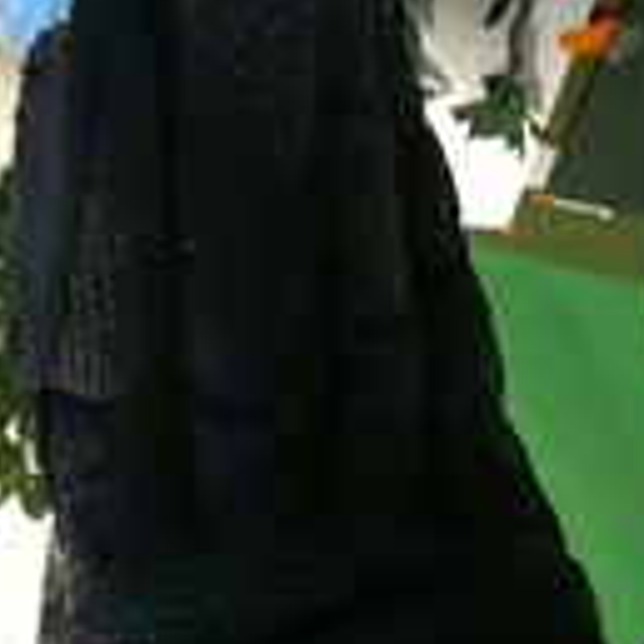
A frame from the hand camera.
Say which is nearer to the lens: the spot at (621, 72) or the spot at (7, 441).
the spot at (621, 72)
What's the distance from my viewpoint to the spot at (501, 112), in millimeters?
170mm
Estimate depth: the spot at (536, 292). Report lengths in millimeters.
1162mm
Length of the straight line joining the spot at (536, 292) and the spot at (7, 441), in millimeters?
2722mm
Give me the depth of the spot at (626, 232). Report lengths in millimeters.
282mm
